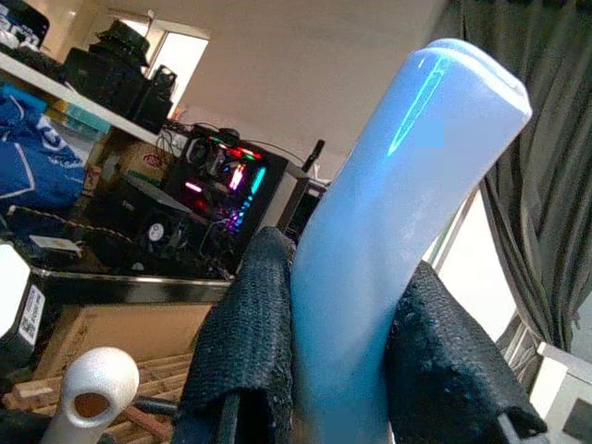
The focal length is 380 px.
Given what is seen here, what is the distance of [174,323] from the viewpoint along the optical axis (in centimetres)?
98.1

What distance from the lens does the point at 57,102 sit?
102.4cm

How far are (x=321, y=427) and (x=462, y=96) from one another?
0.208ft

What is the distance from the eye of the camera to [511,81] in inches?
2.63

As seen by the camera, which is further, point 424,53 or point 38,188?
point 38,188

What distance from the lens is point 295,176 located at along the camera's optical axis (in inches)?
48.09

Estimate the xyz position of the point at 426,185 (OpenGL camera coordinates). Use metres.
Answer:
(0.023, 0.006, -0.066)

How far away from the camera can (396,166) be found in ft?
0.217

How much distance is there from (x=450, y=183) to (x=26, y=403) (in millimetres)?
812

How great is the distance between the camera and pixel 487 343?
61mm

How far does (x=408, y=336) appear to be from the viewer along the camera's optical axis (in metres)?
0.064

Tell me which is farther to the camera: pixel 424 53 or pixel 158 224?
pixel 158 224

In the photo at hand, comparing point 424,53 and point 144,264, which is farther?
point 144,264

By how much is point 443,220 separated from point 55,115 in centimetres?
124.5

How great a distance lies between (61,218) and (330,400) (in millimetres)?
1023

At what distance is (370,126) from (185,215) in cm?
100.1

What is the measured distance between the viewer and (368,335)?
69 millimetres

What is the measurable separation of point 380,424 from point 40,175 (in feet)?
3.421

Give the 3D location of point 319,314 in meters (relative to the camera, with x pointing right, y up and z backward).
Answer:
(0.004, -0.018, -0.068)

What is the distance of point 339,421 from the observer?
0.225 feet

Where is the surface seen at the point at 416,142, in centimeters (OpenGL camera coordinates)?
(2.1, 1.3, -6.5)
